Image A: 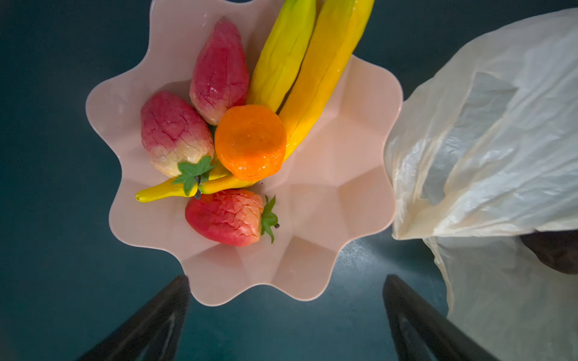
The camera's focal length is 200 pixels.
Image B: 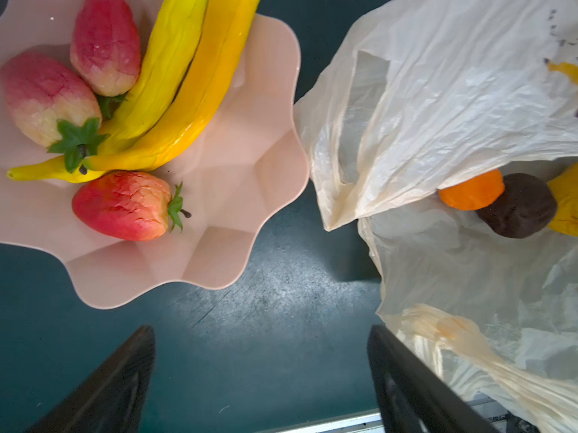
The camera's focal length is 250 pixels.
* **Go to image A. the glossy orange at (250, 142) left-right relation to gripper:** left
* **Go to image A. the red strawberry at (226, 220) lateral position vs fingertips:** left: 2.0 in
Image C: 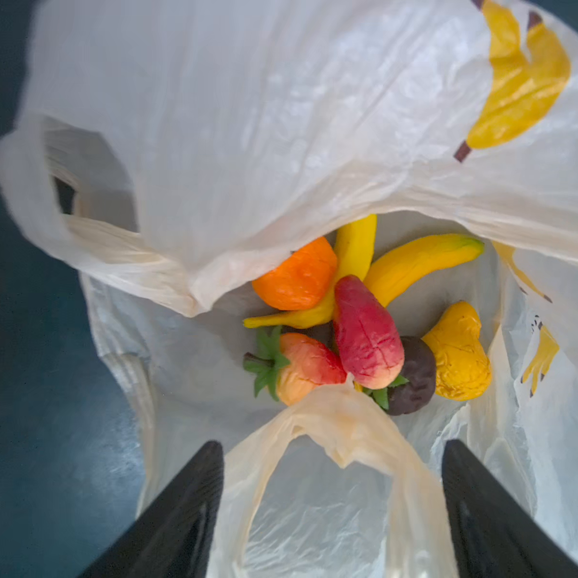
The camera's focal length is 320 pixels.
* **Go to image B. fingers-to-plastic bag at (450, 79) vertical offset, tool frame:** up: 3.2 in
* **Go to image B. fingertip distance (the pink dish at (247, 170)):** 6.6 in
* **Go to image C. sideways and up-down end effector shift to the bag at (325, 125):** left: 0.0 in, up: 3.3 in
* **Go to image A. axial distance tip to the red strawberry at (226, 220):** 3.3 in
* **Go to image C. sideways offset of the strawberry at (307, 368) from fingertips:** left: 0.6 in
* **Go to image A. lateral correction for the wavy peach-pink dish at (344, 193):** right: 2.4 in
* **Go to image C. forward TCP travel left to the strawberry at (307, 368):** 4.0 in
